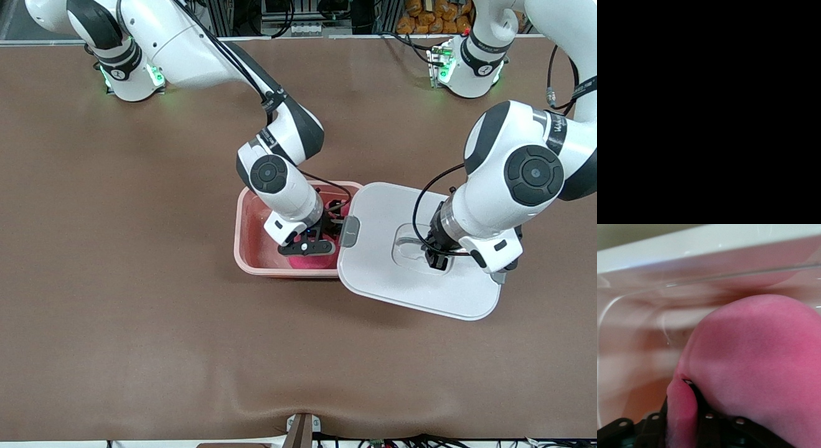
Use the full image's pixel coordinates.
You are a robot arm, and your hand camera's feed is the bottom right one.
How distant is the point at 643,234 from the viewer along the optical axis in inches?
9.55

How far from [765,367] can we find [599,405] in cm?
15.5

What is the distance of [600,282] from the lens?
108mm

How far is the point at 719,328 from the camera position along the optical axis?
13.8cm

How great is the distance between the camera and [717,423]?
0.107 m

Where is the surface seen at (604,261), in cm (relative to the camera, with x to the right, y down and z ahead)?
(-5.4, -3.8, 9.0)

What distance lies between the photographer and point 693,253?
0.076 m

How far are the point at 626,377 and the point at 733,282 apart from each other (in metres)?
0.154

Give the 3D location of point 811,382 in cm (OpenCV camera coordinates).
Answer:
(6.6, 3.0, 11.9)

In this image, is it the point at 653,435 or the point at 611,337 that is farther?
the point at 611,337

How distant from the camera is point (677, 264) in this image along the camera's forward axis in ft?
0.283

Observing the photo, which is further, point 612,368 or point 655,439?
point 612,368

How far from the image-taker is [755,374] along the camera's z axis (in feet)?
0.403

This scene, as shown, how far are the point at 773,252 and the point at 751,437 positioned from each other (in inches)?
3.58

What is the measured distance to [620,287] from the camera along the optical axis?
0.125 m

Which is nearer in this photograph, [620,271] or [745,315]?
[620,271]

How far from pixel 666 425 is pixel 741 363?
62 mm

